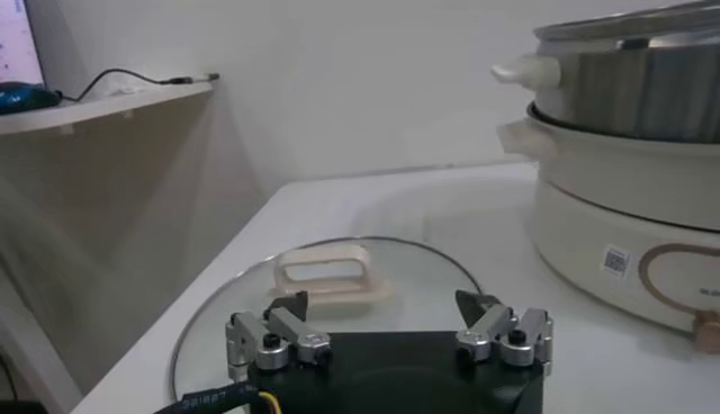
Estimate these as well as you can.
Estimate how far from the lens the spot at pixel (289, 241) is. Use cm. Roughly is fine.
about 51 centimeters

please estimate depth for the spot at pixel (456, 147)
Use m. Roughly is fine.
about 0.67 meters

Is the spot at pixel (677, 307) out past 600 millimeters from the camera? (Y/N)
N

